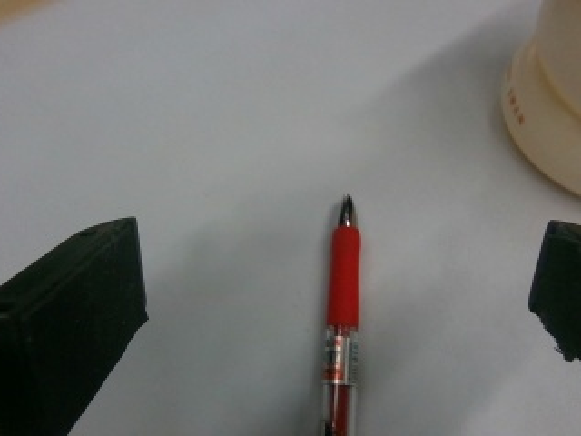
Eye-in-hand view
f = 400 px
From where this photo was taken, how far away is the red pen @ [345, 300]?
140 millimeters.
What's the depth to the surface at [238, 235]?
167 millimeters.
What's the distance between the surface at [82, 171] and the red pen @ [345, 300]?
136 millimeters.
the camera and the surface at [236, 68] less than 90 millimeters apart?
Nope.
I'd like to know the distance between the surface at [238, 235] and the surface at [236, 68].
100 millimeters.
